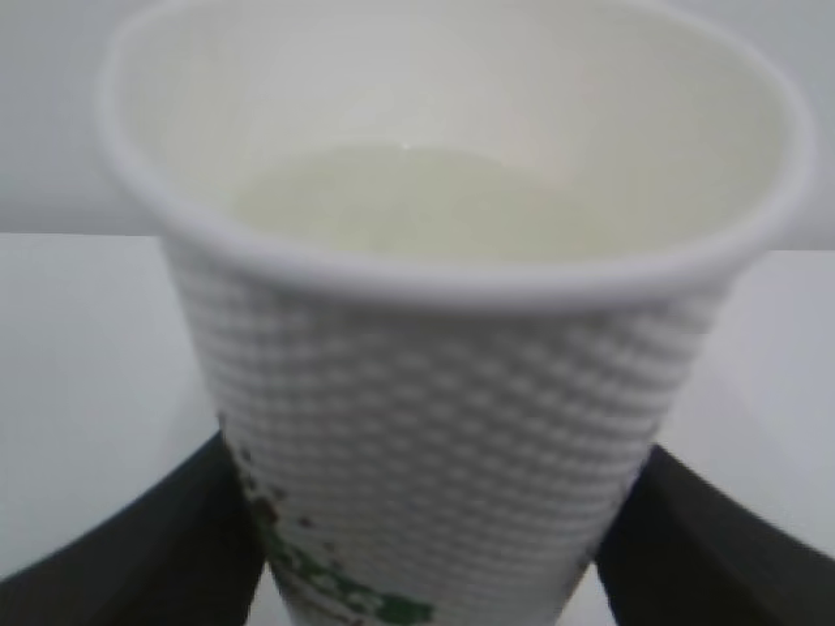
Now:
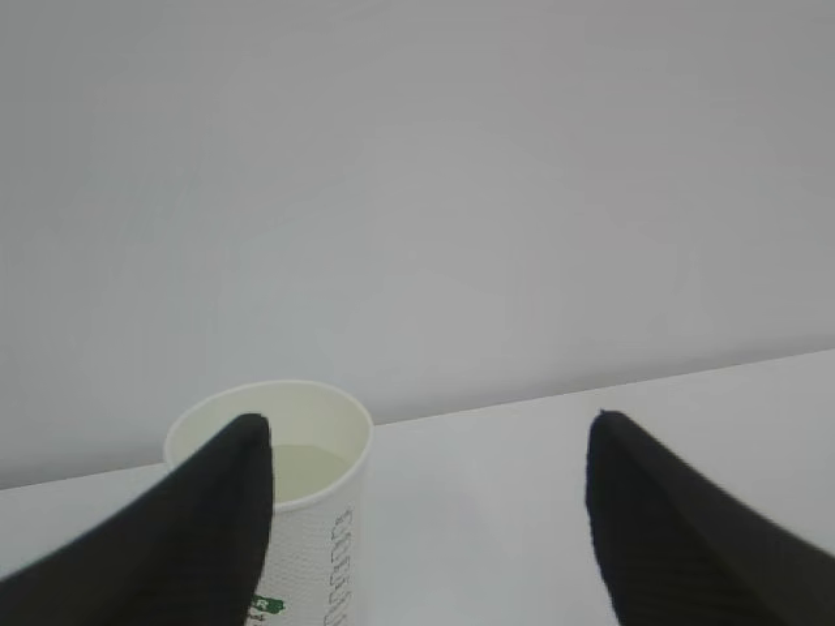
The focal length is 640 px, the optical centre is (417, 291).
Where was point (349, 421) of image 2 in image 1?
[679, 111]
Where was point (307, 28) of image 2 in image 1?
out of view
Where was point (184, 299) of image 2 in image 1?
out of view
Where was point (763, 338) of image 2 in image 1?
out of view
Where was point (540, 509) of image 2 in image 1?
out of view
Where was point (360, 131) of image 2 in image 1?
out of view
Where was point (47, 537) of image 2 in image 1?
out of view
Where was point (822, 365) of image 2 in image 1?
out of view
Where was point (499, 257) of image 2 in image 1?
out of view
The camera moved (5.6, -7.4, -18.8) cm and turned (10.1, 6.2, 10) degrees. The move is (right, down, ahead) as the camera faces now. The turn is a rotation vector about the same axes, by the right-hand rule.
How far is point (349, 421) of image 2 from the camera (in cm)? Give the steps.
Same point in image 1: (679, 111)
Lens distortion: small
Without the rotation = (679, 111) rotated by (-10.1, -6.2, -10) degrees = (571, 198)
Disparity in y = 198 - 421 = -223 px
Pixels from centre = 198 - 291 = -93 px
Depth = (focal length * move down - pixels from centre * move ahead) / disparity = (640 * (-7.4) - (-93) * (-18.8)) / (-223) = (-4736 - 1748.4) / (-223) = -6484.4 / (-223) = 29.1 cm
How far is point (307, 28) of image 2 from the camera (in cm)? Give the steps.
Same point in image 1: out of view, so can't triangulate
Depth: about 35.5 cm
